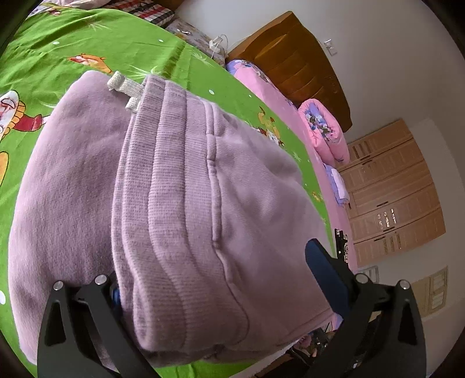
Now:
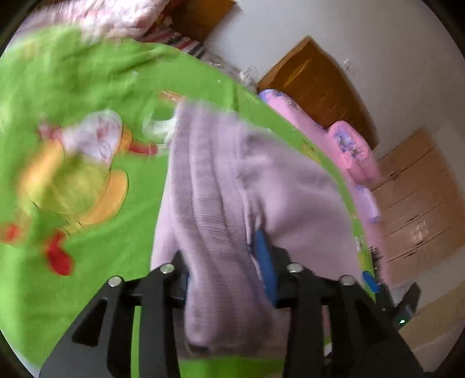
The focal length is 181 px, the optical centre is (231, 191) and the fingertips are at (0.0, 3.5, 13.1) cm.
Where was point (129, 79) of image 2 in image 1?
[46, 49]
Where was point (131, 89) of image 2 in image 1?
[42, 60]
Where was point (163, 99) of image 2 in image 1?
[72, 65]
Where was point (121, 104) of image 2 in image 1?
[24, 80]
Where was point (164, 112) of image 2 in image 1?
[66, 79]
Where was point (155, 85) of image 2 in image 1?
[71, 51]
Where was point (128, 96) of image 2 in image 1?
[35, 68]
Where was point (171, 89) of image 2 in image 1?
[89, 52]
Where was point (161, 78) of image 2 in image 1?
[83, 42]
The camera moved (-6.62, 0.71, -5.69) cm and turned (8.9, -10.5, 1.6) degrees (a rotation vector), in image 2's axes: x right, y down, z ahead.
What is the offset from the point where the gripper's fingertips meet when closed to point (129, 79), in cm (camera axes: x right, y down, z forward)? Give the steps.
Same point in image 1: (46, 49)
Lens distortion: too large to triangulate
Estimated depth ≈ 18.2 cm
Right of the camera ≈ -13.9 cm
Down from the camera ≈ -15.4 cm
From the fingertips = (right, down, depth) - fingertips = (-13.9, -15.4, 18.2) - (0.0, 3.5, 13.1) = (-13.9, -18.9, 5.1) cm
Is that point where the fingertips would close? no
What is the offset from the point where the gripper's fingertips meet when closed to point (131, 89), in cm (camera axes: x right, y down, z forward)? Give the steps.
Same point in image 1: (42, 60)
Lens distortion: too large to triangulate
Estimated depth ≈ 17.7 cm
Right of the camera ≈ -12.7 cm
Down from the camera ≈ -13.0 cm
From the fingertips = (right, down, depth) - fingertips = (-12.7, -13.0, 17.7) - (0.0, 3.5, 13.1) = (-12.7, -16.5, 4.6) cm
Is that point where the fingertips would close? no
